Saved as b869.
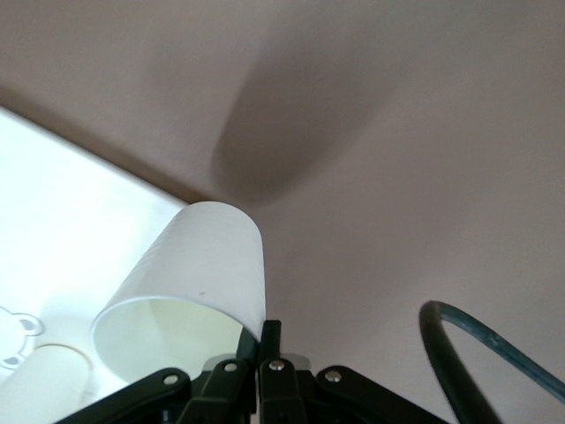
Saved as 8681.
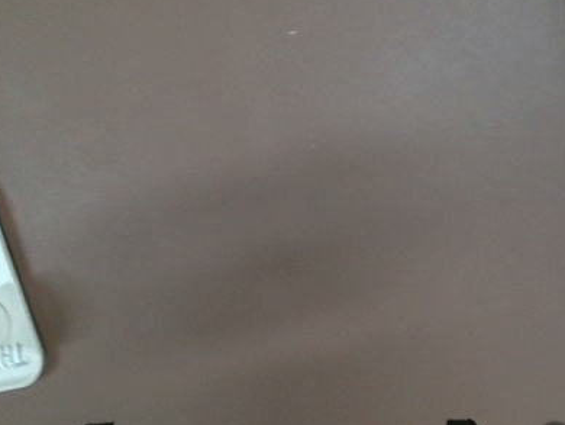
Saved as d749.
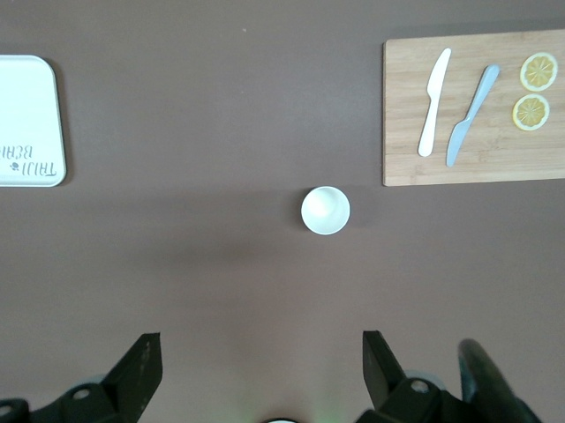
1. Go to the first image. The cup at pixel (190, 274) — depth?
13.9 cm
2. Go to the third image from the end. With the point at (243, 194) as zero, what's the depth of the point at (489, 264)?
3.9 cm
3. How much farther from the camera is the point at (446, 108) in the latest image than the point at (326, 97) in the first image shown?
34.9 cm
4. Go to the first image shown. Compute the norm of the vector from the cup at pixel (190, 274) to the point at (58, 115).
15.8 cm
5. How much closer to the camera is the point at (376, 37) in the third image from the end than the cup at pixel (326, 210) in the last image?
41.0 cm
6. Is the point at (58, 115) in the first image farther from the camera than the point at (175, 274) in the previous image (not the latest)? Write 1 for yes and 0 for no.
0
